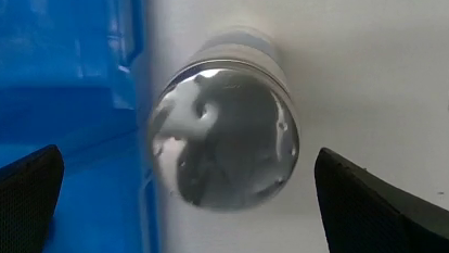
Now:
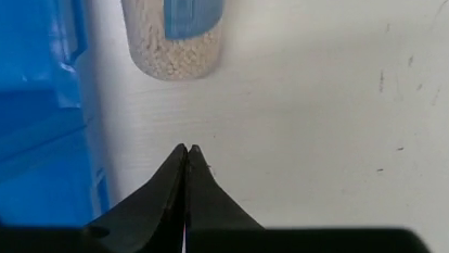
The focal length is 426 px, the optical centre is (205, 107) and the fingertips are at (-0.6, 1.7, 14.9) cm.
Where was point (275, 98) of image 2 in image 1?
[334, 109]
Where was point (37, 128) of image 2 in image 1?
[91, 130]
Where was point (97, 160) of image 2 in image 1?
[146, 162]
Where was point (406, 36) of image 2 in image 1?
out of view
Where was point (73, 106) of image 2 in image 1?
[127, 108]
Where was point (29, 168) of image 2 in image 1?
[82, 169]
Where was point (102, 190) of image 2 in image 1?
[150, 193]
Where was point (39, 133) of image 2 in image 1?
[93, 134]
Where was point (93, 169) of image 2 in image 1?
[143, 171]
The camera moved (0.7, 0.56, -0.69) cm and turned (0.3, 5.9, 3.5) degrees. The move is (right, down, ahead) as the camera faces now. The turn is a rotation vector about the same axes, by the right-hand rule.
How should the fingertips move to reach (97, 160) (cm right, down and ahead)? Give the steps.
In image 1: (146, 162)
Lens distortion: small
With the camera's turn undone = (146, 162) rotated by (-0.3, -5.9, -3.5) degrees = (104, 170)
Parallax in y = 170 - 160 = 10 px
Pixels from centre = 170 - 107 = 63 px
Depth = (focal length * move down - pixels from centre * move ahead) / parallax = (426 * 0.56 - 63 * (-0.69)) / 10 = (238.56 - (-43.47)) / 10 = 282.03 / 10 = 28.2 cm
Right of the camera = (x - centre x) * depth / focal length = (97 - 205) * 28.2 / 426 = -7.1 cm
Down from the camera = (y - centre y) * depth / focal length = (160 - 107) * 28.2 / 426 = 3.5 cm
From the fingertips = (right, down, depth) - fingertips = (-7.1, 3.5, 28.2) - (-0.6, 1.7, 14.9) = (-6.5, 1.8, 13.3) cm
Would closing now pinch that exact spot? no
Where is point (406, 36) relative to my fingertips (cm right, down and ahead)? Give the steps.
In image 1: out of view, so can't triangulate
Depth by eye ≈ 29.8 cm
Right of the camera = (x - centre x) * depth / focal length = (406 - 205) * 29.8 / 426 = 14.1 cm
Down from the camera = (y - centre y) * depth / focal length = (36 - 107) * 29.8 / 426 = -5.0 cm
From the fingertips = (right, down, depth) - fingertips = (14.1, -5.0, 29.8) - (-0.6, 1.7, 14.9) = (14.7, -6.7, 14.9) cm
Would closing now pinch that exact spot? no
